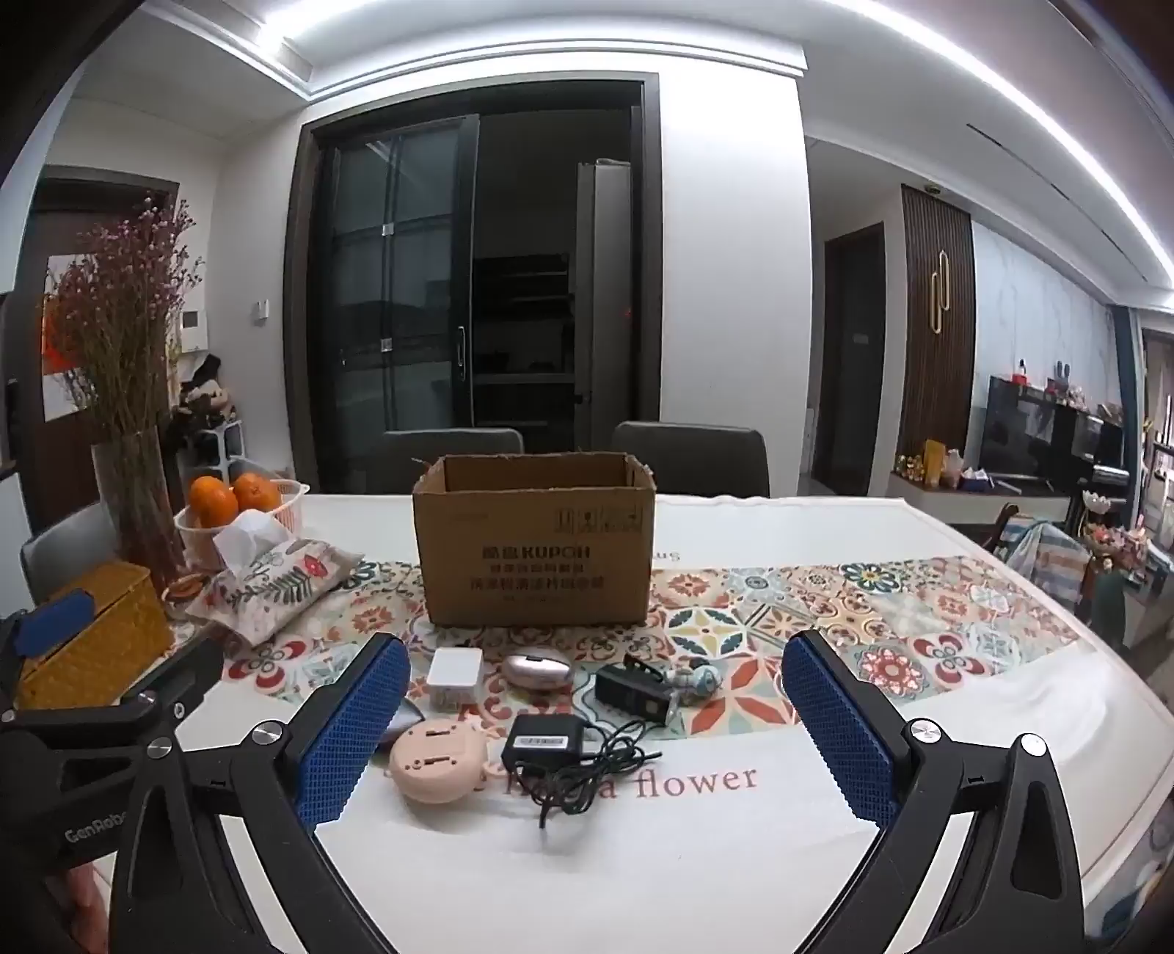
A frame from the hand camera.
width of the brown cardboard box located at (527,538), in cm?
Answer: roughly 22 cm
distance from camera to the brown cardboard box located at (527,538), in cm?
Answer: That's 41 cm.
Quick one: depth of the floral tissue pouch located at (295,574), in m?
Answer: Looks like 0.44 m.
